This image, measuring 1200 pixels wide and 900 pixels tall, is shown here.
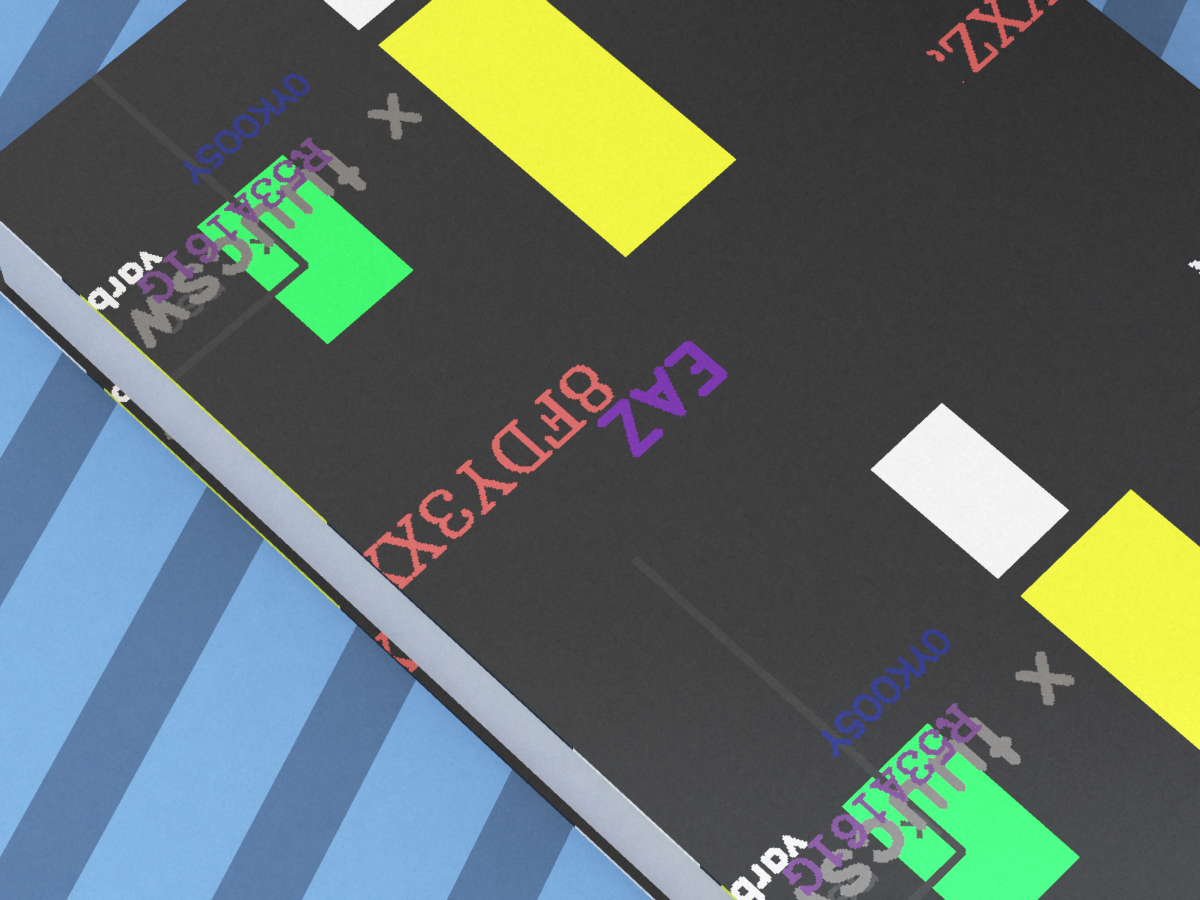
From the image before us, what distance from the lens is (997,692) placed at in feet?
1.73

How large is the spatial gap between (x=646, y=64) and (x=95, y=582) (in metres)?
0.11

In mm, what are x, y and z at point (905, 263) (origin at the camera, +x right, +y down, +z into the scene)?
(44, -27, 556)

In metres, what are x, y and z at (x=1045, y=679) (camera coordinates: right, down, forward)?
(0.060, 0.031, 0.527)

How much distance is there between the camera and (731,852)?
51.6cm

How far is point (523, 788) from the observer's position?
552 millimetres

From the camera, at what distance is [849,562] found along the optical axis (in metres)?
0.54

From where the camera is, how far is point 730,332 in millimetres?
551

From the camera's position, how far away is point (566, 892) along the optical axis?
1.788 feet

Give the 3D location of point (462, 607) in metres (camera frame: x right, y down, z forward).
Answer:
(-0.019, 0.022, 0.532)

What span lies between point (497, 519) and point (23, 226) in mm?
83

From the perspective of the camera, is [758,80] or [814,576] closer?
[814,576]

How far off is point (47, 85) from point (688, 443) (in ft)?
0.42

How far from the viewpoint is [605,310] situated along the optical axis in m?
0.55

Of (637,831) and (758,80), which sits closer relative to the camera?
(637,831)

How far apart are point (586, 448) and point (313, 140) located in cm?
6.4

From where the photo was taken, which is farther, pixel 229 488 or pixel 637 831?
pixel 229 488

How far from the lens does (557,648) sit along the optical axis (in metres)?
0.53

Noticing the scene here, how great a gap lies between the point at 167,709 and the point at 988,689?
0.389 ft

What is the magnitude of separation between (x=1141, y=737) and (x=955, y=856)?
0.101 ft

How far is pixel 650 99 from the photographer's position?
56.9 centimetres
